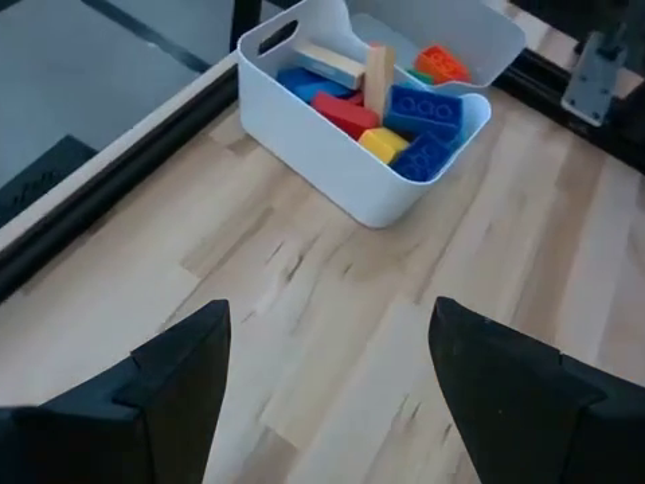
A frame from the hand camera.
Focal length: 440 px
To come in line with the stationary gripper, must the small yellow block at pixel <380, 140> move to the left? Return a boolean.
True
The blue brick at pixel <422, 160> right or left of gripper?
right
